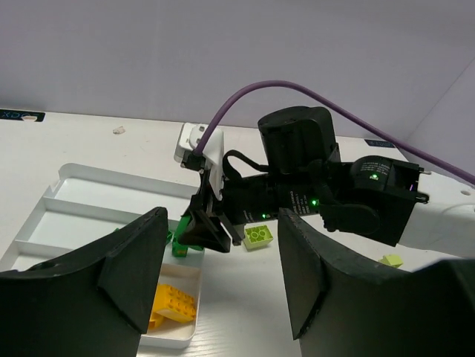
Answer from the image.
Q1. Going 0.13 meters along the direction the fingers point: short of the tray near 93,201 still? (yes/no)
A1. yes

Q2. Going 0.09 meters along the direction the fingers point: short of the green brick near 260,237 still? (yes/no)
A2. yes

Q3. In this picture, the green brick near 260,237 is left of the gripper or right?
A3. right

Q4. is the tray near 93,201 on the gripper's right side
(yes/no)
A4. no

